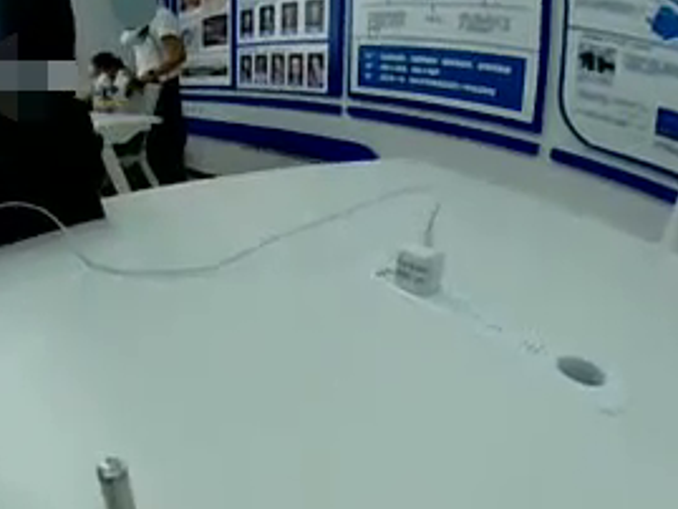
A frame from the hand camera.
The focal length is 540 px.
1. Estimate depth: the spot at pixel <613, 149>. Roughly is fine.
192 cm
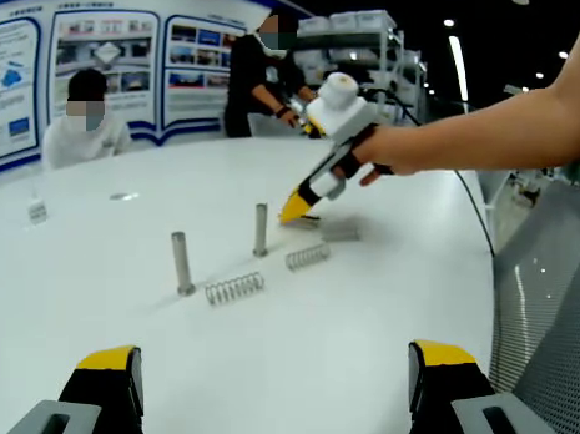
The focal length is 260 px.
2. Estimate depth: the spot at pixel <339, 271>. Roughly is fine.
28 cm
